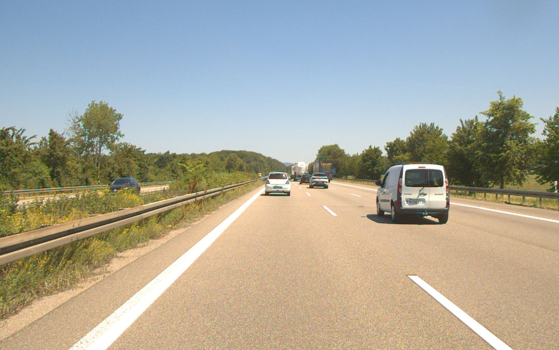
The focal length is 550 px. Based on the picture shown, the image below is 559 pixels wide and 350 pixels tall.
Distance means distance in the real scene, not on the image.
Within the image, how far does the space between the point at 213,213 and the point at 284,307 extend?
1464 centimetres

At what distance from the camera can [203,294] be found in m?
7.14

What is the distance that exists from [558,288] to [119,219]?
787 centimetres

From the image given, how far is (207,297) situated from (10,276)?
7.85 feet

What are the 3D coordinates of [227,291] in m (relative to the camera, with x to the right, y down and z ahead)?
(-0.69, 1.45, 7.32)

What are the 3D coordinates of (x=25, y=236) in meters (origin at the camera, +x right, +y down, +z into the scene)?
(-3.49, 0.80, 7.75)

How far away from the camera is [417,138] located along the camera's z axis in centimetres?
7140

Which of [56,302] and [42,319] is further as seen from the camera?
[56,302]

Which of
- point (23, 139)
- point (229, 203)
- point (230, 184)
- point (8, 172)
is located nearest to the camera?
point (229, 203)

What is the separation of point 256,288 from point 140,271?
87.7 inches

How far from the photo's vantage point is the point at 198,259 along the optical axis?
9.90 meters

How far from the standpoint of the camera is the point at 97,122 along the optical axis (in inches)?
2965

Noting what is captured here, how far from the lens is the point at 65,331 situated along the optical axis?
5.34 m

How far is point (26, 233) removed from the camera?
25.3ft

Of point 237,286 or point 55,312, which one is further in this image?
point 237,286

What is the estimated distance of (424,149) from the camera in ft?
228

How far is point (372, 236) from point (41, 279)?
8499mm

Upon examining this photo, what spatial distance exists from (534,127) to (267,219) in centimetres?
3470

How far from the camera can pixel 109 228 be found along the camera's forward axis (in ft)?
33.4

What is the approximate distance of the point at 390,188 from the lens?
1810cm

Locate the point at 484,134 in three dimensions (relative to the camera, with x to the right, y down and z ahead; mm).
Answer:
(16819, -3171, 44930)

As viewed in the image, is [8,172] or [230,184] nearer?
[230,184]

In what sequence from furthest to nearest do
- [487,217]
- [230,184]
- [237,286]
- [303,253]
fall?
[230,184], [487,217], [303,253], [237,286]
